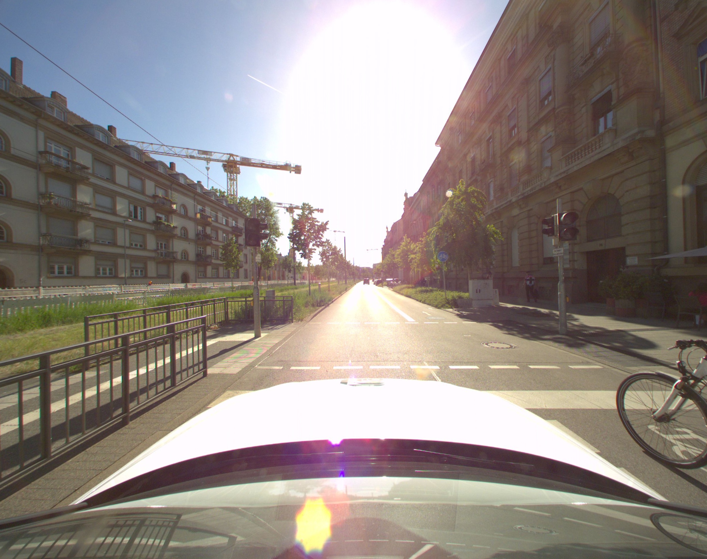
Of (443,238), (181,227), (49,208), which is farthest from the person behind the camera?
(181,227)

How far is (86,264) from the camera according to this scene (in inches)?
942

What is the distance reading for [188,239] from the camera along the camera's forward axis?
3791 cm

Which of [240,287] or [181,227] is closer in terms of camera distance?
[240,287]

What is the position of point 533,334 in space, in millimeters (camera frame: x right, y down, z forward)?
(4804, 1521, 7250)

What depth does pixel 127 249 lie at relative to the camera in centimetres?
2821

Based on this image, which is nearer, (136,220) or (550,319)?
(550,319)

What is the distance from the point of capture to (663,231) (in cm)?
912

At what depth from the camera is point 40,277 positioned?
20.6 metres

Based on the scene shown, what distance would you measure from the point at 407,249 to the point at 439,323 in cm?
2777

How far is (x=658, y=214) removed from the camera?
935cm

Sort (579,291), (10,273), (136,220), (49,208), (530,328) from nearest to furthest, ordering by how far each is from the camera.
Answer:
(530,328)
(579,291)
(10,273)
(49,208)
(136,220)

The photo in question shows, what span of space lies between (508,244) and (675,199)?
1039 cm

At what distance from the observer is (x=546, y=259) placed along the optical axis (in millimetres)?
15772

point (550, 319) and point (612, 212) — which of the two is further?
point (612, 212)

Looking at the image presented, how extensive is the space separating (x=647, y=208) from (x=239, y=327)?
49.1 feet

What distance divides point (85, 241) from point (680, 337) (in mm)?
34280

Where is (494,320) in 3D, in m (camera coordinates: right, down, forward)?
(5.00, 1.52, 9.73)

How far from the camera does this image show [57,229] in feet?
72.0

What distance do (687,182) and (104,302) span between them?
25264 mm

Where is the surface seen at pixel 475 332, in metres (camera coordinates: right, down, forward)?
(3.39, 1.54, 7.66)

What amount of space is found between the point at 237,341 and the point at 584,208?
15.7 m

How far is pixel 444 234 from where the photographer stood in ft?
53.7
